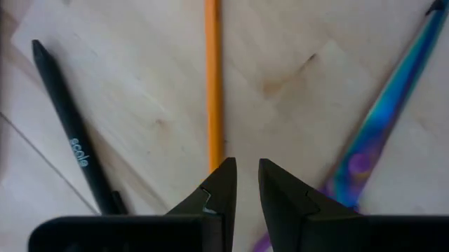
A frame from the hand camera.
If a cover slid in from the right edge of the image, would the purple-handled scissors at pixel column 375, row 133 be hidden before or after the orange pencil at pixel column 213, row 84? before
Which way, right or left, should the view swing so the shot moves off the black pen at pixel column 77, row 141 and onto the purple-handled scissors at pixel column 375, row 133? right
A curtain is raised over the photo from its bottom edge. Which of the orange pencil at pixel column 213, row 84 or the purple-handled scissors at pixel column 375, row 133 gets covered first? the purple-handled scissors
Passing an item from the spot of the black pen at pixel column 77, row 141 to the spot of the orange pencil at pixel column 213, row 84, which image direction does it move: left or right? right
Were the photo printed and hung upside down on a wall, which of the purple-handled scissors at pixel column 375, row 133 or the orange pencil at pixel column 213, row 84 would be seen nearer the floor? the orange pencil
